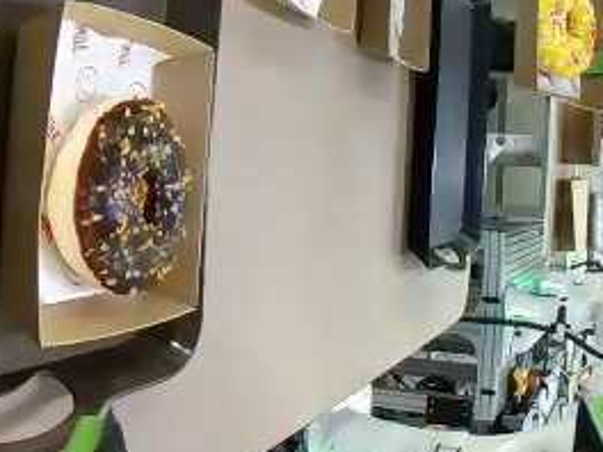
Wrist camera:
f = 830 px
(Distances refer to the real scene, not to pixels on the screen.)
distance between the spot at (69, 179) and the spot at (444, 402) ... 261.8 cm
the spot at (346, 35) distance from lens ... 74.2 cm
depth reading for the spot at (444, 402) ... 282.2 cm
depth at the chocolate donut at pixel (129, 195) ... 38.4 cm
